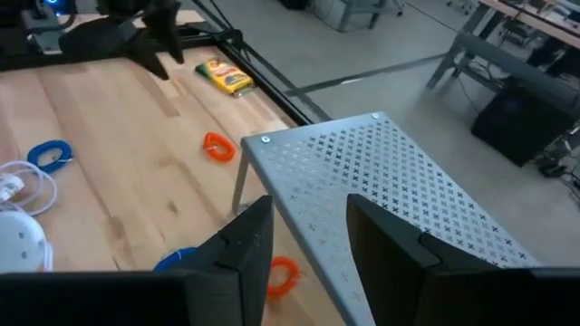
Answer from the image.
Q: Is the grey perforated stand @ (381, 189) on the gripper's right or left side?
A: Right
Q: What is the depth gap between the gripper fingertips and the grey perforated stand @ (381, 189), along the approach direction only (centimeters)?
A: About 18.6 centimeters
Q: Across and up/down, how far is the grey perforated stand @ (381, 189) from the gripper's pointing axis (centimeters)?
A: Right 8.6 centimeters; down 8.2 centimeters
